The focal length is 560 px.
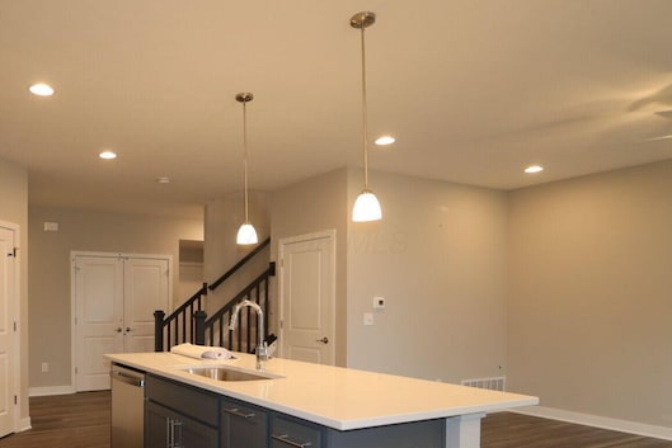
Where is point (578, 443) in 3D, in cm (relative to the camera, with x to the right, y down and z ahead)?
(227, 206, 524)

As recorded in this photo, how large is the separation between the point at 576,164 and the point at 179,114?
3972mm

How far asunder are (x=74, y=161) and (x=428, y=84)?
3.75m

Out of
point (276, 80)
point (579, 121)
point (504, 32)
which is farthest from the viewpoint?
point (579, 121)

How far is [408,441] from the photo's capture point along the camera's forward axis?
224 cm

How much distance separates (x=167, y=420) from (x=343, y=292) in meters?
2.62

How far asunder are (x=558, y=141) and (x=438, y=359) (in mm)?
2759

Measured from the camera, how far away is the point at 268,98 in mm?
3828

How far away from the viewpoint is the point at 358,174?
229 inches

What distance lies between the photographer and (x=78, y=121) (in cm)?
428

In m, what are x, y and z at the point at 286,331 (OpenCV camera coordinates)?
(-0.58, 1.25, 6.48)

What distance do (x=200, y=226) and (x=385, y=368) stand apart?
16.3ft

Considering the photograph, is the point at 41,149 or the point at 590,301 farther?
the point at 590,301

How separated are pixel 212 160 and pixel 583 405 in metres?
4.72

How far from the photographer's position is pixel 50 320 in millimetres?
8025

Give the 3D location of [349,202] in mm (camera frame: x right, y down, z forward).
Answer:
(141, -219, 5743)

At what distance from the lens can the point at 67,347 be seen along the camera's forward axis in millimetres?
8110

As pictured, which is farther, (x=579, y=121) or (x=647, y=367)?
(x=647, y=367)

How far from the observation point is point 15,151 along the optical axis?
517 centimetres

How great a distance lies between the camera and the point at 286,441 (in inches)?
88.4

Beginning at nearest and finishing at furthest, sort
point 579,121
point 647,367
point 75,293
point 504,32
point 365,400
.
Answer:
1. point 365,400
2. point 504,32
3. point 579,121
4. point 647,367
5. point 75,293

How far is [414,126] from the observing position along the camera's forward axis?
4.47 m
